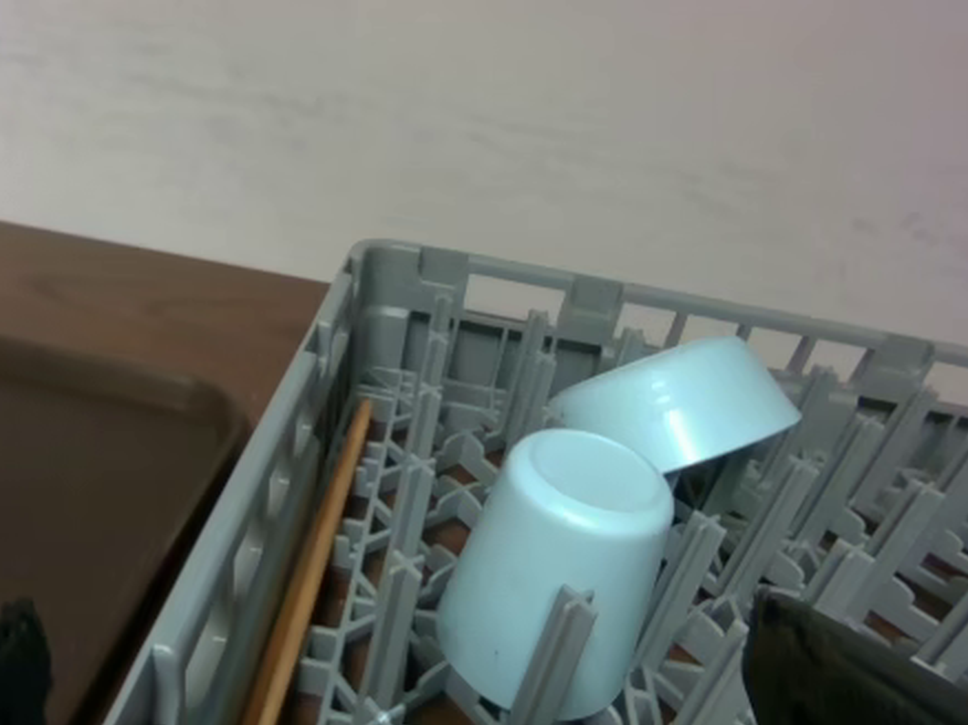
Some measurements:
fingertip-to-white bowl at (688,405) distance - 9.6 inches
the thin wooden chopstick L-R distance from jaws - Left by 1.4 inches
the thin wooden chopstick approach depth from fingertips - 5.4 inches
